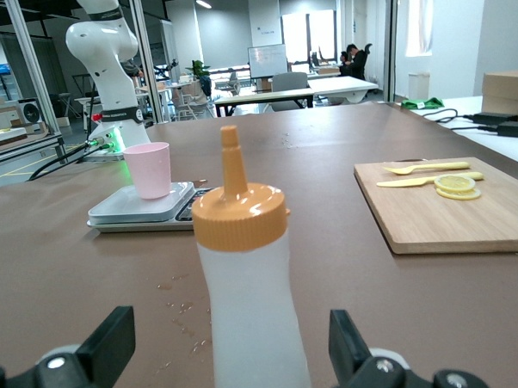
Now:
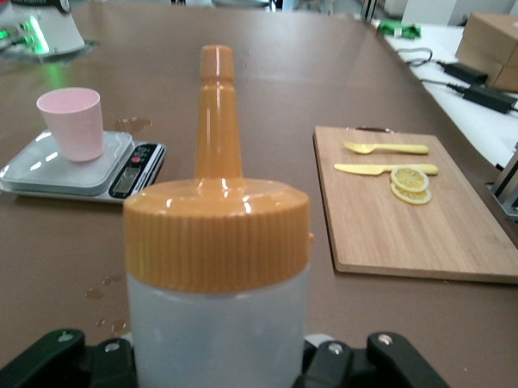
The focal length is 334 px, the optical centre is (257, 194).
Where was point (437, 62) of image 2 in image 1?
[464, 116]
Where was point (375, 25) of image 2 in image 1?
[399, 104]
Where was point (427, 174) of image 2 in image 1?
[472, 178]
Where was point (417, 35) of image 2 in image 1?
[440, 105]
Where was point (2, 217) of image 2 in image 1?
[88, 246]
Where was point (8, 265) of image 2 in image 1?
[92, 273]
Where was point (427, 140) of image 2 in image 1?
[466, 160]
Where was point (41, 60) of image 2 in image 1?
[119, 158]
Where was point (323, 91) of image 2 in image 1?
[359, 146]
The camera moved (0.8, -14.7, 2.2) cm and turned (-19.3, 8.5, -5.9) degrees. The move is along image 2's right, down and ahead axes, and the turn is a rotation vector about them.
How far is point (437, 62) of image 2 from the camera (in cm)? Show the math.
In image 1: (464, 116)
Lens distortion: small
Without the rotation = (464, 116) rotated by (19.3, -8.5, 5.9) degrees = (435, 17)
Disparity in y = 17 − 62 = -45 px
Pixels from centre = 17 − 194 = -177 px
Depth = (focal length × move down − pixels from centre × move ahead) / disparity = (334 × (-14.7) − (-177) × 2.2) / (-45) = (-4909.8 − (-389.4)) / (-45) = -4520.4 / (-45) = 100.5 cm
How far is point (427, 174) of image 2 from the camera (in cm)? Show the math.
In image 1: (472, 178)
Lens distortion: small
Without the rotation = (472, 178) rotated by (19.3, -8.5, 5.9) degrees = (424, 85)
Disparity in y = 85 − 174 = -89 px
Pixels from centre = 85 − 194 = -109 px
Depth = (focal length × move down − pixels from centre × move ahead) / disparity = (334 × (-14.7) − (-109) × 2.2) / (-89) = (-4909.8 − (-239.8)) / (-89) = -4670 / (-89) = 52.5 cm
